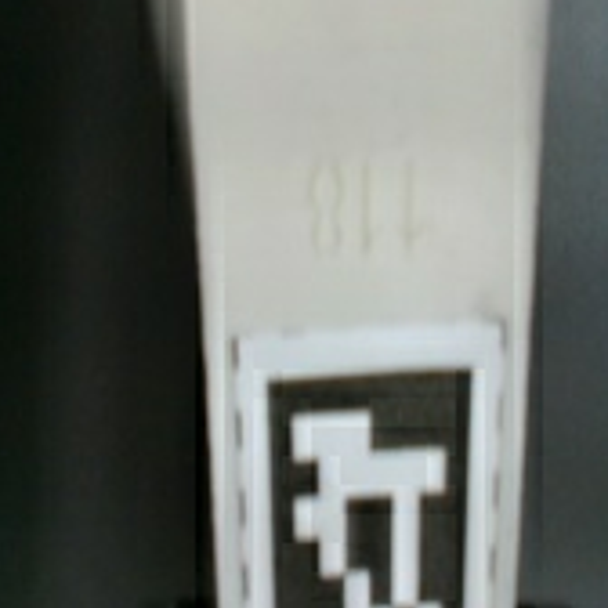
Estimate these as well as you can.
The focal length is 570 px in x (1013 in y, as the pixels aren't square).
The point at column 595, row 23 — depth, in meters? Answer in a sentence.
From the lens, the point at column 595, row 23 is about 0.081 m away.
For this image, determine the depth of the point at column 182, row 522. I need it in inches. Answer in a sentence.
Along the camera's viewing axis, the point at column 182, row 522 is 3.5 in out.
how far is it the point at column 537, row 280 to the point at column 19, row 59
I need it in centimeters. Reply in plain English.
Straight-line distance, the point at column 537, row 280 to the point at column 19, row 59: 7.5 cm.
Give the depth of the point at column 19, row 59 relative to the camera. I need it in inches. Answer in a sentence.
From where the picture was taken, the point at column 19, row 59 is about 3.0 in away.
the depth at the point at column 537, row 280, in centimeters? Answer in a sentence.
From where the picture was taken, the point at column 537, row 280 is about 8.7 cm away.
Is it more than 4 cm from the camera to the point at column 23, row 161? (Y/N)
Y
